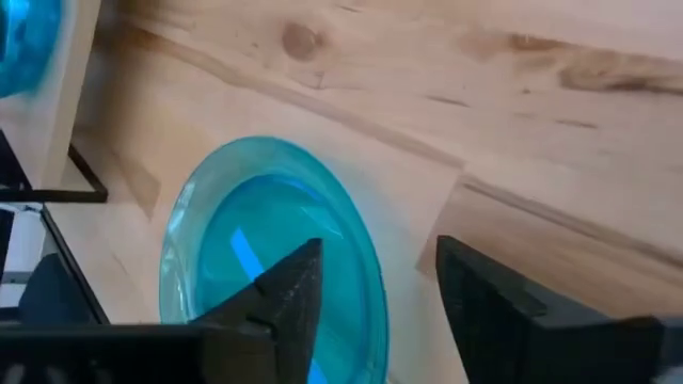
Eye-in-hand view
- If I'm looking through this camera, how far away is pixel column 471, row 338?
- It's about 0.081 m away.
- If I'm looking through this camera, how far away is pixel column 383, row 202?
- It's about 0.138 m away.
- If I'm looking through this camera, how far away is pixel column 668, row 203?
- It's about 0.088 m away.
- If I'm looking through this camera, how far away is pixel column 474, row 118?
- It's about 0.118 m away.
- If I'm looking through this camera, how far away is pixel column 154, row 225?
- It's about 0.244 m away.
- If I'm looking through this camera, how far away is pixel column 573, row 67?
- It's about 0.102 m away.
